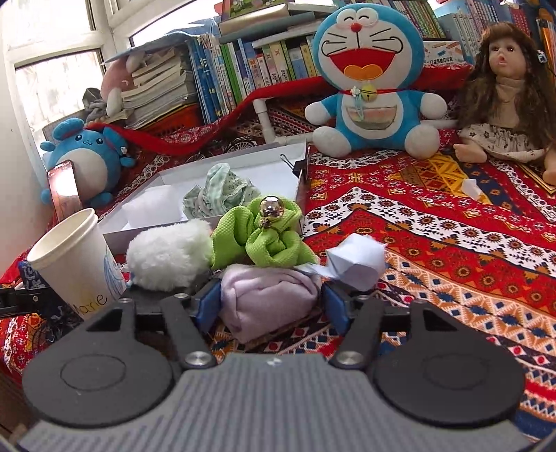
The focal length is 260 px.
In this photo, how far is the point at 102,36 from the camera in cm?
58.8

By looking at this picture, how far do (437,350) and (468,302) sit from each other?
0.112 meters

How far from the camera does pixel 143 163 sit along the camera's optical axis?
23.41 inches

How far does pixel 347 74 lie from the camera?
316 mm

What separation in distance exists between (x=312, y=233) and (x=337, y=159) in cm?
19.5

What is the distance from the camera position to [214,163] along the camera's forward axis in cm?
45.0

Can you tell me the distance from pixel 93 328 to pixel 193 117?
0.552 meters

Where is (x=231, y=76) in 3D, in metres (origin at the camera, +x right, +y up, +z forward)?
(-0.097, 0.323, 0.507)

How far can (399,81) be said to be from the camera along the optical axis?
0.292 metres

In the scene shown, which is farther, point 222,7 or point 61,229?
point 222,7

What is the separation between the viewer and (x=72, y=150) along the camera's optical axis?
1.480 ft

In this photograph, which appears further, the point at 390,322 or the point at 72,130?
the point at 72,130

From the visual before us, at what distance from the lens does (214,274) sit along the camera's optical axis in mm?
164

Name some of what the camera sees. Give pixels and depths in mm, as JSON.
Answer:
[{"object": "patterned cloth", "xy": [451, 243], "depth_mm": 173}]

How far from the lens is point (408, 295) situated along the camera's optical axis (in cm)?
14.8

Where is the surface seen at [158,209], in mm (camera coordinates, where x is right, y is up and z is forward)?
(-146, 16, 301)

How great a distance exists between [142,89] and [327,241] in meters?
0.556

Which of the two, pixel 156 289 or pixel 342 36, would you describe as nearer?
pixel 156 289
